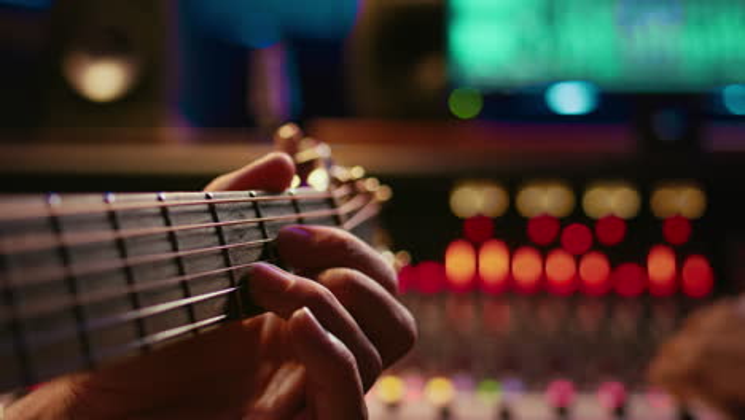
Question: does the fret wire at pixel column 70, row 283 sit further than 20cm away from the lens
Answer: Yes

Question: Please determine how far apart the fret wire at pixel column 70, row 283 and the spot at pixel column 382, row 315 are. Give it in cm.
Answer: 12.4

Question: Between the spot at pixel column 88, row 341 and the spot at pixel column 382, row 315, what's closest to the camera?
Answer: spot at pixel column 88, row 341

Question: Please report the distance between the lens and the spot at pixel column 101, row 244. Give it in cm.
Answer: 33.6

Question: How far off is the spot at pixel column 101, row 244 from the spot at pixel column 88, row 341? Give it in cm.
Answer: 2.7

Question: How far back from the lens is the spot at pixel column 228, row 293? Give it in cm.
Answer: 36.9

